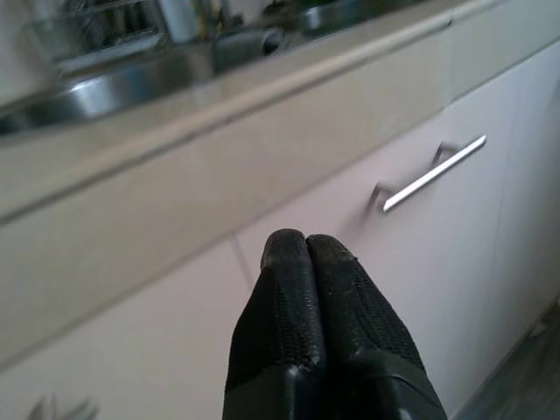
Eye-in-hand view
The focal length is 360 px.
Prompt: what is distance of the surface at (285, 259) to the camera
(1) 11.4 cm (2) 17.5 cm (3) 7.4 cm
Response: 3

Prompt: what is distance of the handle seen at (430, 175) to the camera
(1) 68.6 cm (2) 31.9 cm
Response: 2

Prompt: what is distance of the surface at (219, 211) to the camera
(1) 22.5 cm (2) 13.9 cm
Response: 1

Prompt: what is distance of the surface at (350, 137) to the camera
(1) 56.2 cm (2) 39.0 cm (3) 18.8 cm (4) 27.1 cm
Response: 4

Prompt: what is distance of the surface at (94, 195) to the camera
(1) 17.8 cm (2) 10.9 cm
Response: 1

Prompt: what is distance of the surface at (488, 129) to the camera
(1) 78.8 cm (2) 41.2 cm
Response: 2

